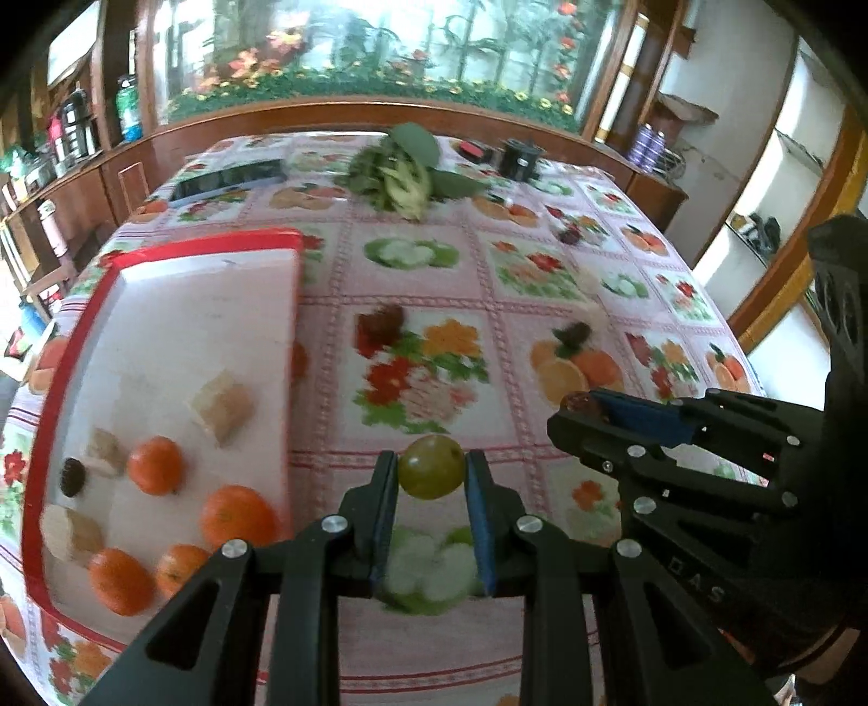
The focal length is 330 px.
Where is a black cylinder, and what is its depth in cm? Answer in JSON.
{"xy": [521, 158], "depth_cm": 42.3}
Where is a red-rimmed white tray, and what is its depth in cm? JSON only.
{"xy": [163, 256], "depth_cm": 21.3}
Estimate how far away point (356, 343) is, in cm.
21.9
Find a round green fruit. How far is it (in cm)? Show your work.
Location: (433, 466)
Opposite edges: (431, 434), (431, 499)
Size in the image = 499 - 434 = 65 px
Actual size ≈ 2.3 cm
Depth = focal length × actual size / size in the image = 330 × 2.3 / 65 = 11.7 cm
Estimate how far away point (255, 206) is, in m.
0.309
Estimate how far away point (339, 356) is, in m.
0.211
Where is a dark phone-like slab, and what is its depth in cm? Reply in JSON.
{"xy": [228, 182], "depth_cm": 32.0}
